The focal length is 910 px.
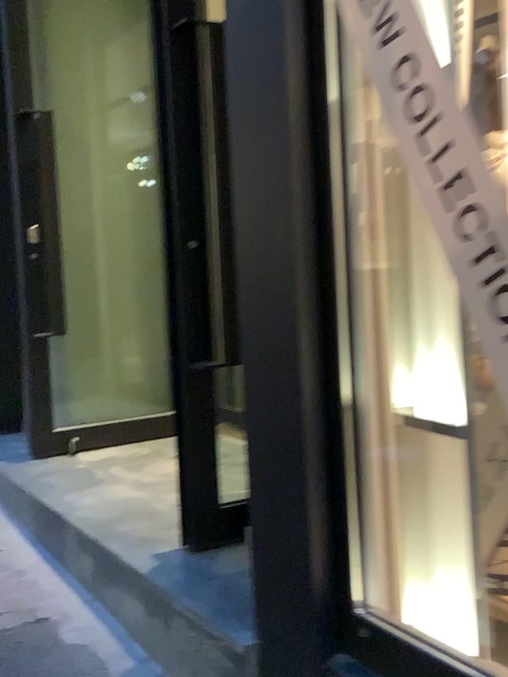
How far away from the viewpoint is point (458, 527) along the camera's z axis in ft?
10.3

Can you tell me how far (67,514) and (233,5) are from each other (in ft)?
6.17

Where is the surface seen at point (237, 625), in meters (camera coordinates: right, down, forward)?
(-0.04, 0.65, 2.13)

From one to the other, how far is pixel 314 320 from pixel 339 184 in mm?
286

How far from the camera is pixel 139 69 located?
14.3 feet

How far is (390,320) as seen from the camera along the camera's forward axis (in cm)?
183

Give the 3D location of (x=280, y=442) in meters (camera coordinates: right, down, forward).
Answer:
(0.05, 0.22, 1.91)

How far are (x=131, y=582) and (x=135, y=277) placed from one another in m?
1.96

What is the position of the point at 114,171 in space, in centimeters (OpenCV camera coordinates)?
(-67, -80, 428)

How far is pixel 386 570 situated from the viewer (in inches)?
76.9

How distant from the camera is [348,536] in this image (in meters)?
2.02

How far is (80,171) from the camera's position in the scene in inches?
167

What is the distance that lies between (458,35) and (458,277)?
110 centimetres

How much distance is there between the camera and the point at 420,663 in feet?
5.54

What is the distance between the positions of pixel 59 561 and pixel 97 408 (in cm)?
133

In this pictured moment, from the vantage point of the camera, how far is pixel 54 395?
14.1 feet

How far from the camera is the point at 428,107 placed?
62.2 inches
